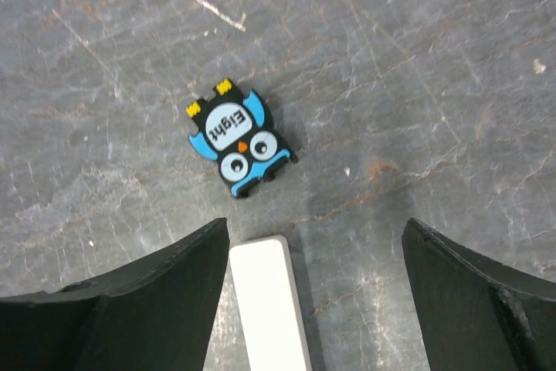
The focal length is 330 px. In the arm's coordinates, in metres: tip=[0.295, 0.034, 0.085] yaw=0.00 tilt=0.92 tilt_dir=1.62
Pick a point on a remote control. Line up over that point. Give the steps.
Remote control: at (269, 305)
Going straight down, the gripper lands at: (324, 215)
Gap right in the image ≈ -0.034 m
Gap up in the image ≈ -0.055 m
Image right, in the arm's axes = (cos(yaw), sin(yaw)) = (cos(0.00), sin(0.00)) = (1.000, 0.000)
Image up, in the arm's axes = (-sin(yaw), cos(yaw)) = (0.000, 1.000)
Move = gap right × image right + gap up × image up = -0.034 × (1.000, 0.000) + (-0.055) × (0.000, 1.000) = (-0.034, -0.055) m
Target = tip + move = (0.295, 0.034) + (-0.034, -0.055) = (0.261, -0.021) m
Length of the move = √((-0.034)² + (-0.055)²) = 0.065 m
Lined up before the move (within 0.02 m)? 0.065 ≥ 0.02, so no
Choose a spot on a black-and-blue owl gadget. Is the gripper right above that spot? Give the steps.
Black-and-blue owl gadget: at (240, 141)
Going straight down, the gripper lands at: (324, 215)
Gap right in the image ≈ -0.052 m
Gap up in the image ≈ 0.048 m
Image right, in the arm's axes = (cos(yaw), sin(yaw)) = (cos(0.00), sin(0.00)) = (1.000, 0.000)
Image up, in the arm's axes = (-sin(yaw), cos(yaw)) = (0.000, 1.000)
Move = gap right × image right + gap up × image up = -0.052 × (1.000, 0.000) + 0.048 × (0.000, 1.000) = (-0.052, 0.048) m
Target = tip + move = (0.295, 0.034) + (-0.052, 0.048) = (0.243, 0.082) m
Length of the move = √((-0.052)² + 0.048²) = 0.071 m
Lined up (within 0.02 m)? 0.071 ≥ 0.02, so no
